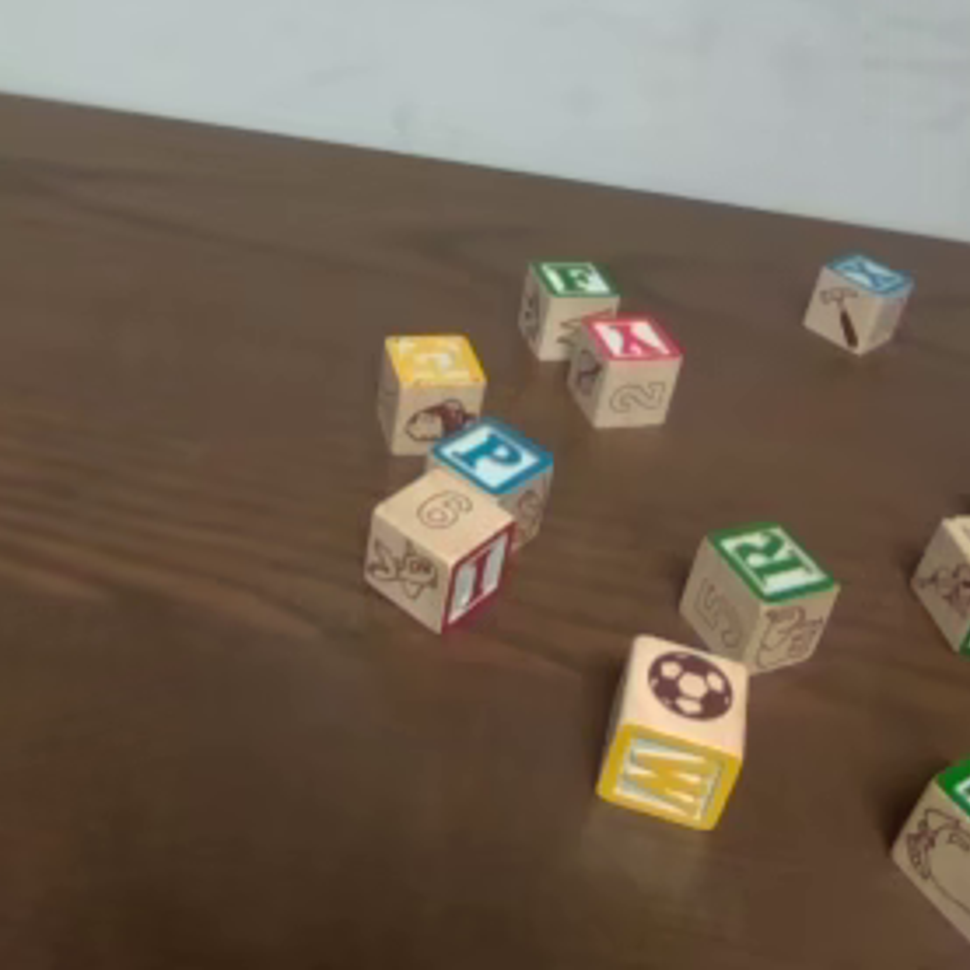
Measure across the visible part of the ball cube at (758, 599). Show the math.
Physical size ~ 4.5 cm
Edge pixels: (702, 543), (811, 652)
Size in pixels = sqrt((811 - 702)**2 + (652 - 543)**2) = 154 px
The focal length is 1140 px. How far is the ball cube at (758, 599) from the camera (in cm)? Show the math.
Depth = focal length * physical size / size in pixels = 1140 * 4.5 / 154 = 33.3 cm
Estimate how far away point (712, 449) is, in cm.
42.2
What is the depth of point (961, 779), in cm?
26.8
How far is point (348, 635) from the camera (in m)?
0.32
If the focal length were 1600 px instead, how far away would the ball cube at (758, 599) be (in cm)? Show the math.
Depth = focal length * physical size / size in pixels = 1600 * 4.5 / 154 = 46.8 cm
